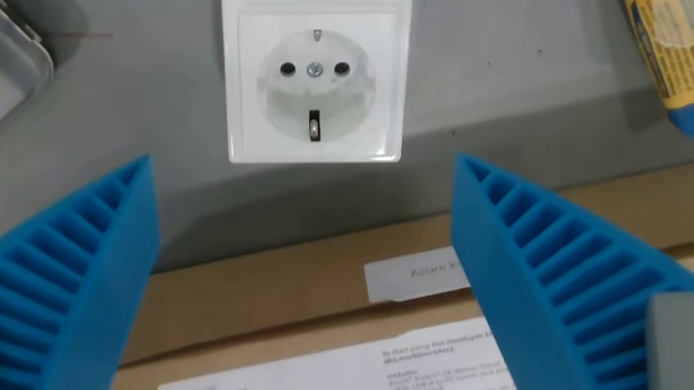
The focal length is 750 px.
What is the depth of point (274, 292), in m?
0.304
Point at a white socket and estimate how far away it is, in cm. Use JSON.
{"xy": [314, 27], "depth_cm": 24.1}
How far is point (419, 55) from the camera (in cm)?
29.8
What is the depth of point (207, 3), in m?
0.286
